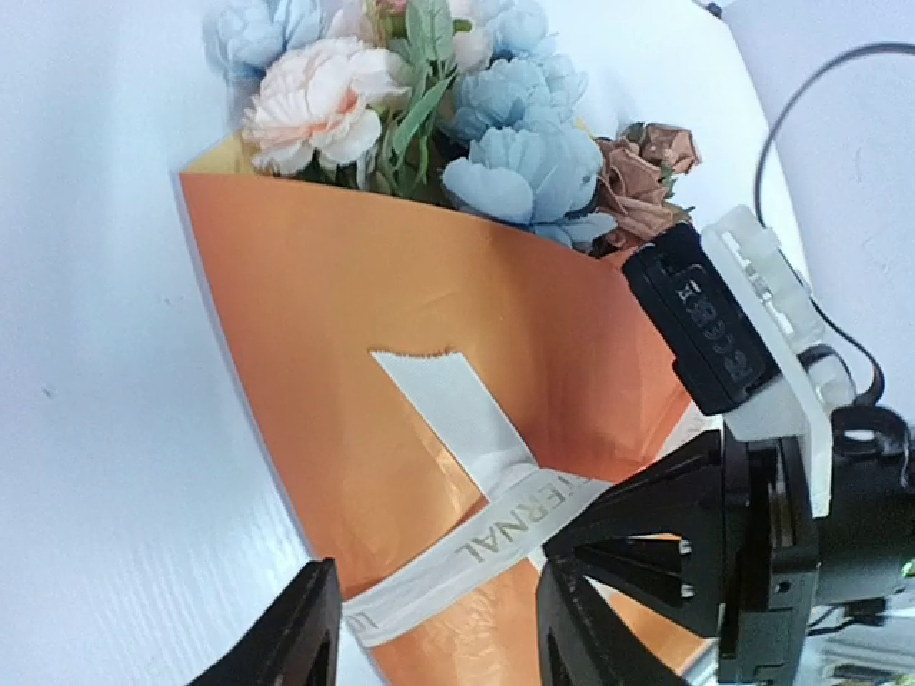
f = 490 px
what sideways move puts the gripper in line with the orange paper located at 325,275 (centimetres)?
left by 4.0 cm
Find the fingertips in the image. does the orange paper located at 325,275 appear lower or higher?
higher
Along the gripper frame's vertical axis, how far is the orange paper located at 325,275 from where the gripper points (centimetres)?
up by 3.8 cm
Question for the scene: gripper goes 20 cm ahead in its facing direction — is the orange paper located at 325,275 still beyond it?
nope
